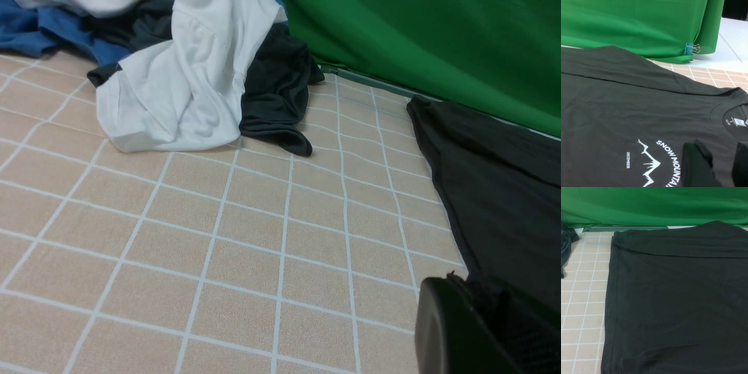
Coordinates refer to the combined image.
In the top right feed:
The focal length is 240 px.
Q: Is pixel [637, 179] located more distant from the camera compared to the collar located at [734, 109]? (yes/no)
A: No
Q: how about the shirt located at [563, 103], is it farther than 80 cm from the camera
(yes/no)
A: No
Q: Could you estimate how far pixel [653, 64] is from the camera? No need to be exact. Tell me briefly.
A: 56 cm from the camera.
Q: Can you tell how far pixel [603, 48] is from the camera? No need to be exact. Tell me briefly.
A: Its depth is about 61 cm.
